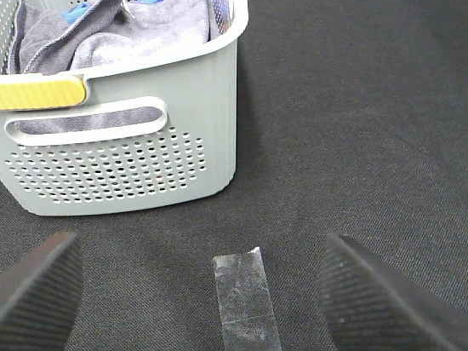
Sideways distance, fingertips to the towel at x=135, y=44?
2.6 inches left
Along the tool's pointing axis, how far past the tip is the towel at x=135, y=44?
14.5 inches
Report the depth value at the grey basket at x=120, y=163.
14.4 inches
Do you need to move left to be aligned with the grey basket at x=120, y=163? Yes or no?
Yes
